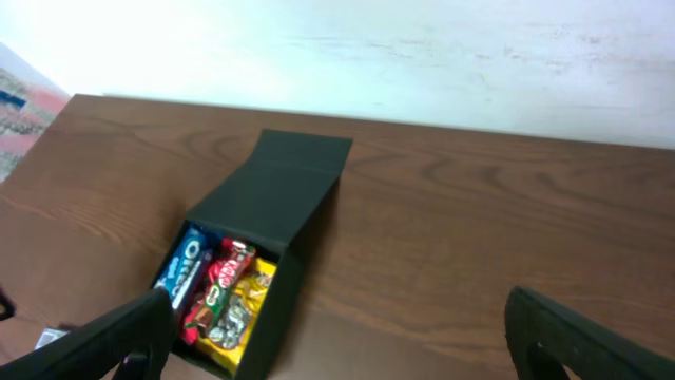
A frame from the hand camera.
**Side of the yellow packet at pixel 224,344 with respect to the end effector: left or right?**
left

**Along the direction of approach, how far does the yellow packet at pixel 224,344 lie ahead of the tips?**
approx. 262mm

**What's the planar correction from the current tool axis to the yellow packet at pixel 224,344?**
left: 152mm, down: 316mm

